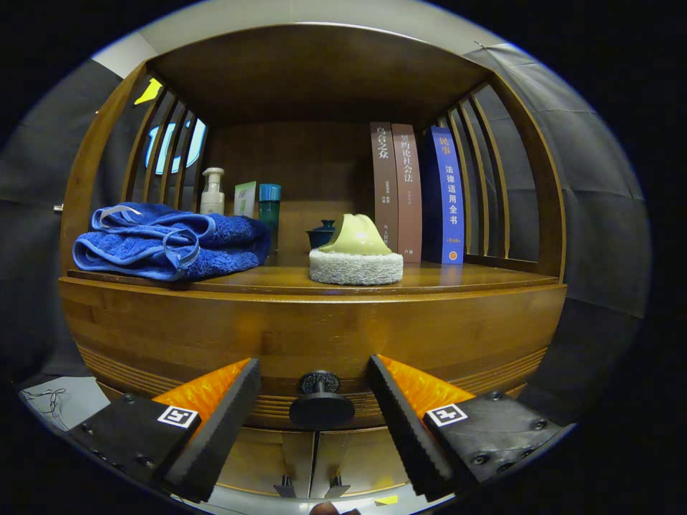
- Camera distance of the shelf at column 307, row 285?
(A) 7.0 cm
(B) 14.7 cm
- (B) 14.7 cm
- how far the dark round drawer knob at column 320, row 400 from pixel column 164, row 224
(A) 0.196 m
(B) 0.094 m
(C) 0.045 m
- (A) 0.196 m
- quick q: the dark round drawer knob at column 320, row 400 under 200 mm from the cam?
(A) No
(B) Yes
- (B) Yes
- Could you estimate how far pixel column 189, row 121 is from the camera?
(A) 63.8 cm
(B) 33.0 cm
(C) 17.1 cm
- (B) 33.0 cm
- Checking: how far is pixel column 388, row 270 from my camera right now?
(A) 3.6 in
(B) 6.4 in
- (B) 6.4 in
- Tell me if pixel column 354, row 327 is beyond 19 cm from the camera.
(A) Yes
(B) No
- (B) No
